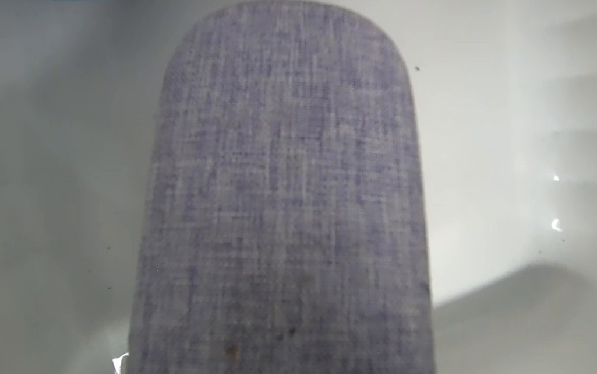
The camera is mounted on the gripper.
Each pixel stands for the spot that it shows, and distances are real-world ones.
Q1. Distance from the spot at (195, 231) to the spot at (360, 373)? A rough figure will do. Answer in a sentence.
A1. The distance is about 4 cm.

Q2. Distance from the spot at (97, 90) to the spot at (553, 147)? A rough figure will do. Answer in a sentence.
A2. The distance is about 19 cm.

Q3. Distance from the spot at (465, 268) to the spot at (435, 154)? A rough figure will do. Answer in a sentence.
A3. The distance is about 5 cm.

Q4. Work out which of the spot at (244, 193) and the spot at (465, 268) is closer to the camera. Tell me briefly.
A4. The spot at (244, 193), I think.

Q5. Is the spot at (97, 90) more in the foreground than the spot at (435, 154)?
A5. Yes.

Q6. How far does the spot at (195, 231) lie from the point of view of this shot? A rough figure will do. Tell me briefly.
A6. Somewhere near 8 cm.

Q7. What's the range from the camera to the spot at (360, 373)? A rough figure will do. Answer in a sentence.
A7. Its depth is about 7 cm.

